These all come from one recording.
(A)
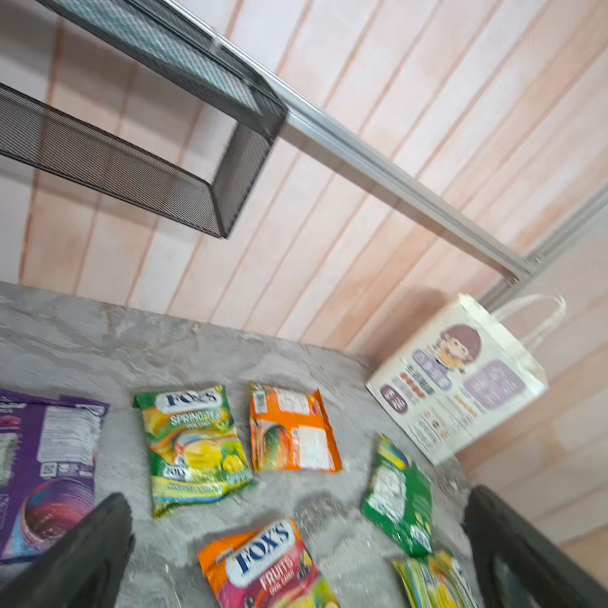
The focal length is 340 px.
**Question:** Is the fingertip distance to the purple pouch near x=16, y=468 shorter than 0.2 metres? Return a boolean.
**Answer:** false

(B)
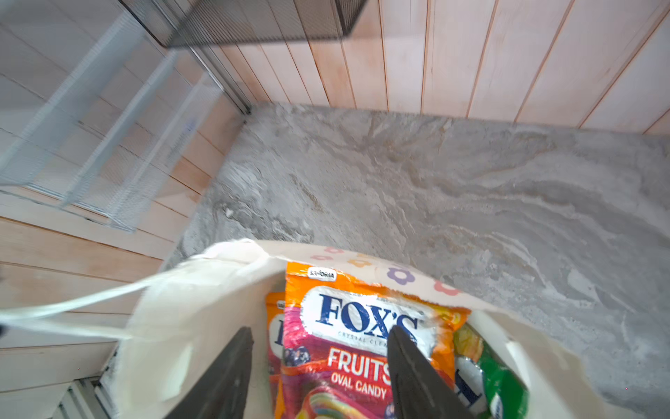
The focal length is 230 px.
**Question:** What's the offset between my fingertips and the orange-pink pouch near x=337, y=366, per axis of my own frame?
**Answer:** 0.010 metres right, 0.074 metres down, 0.034 metres forward

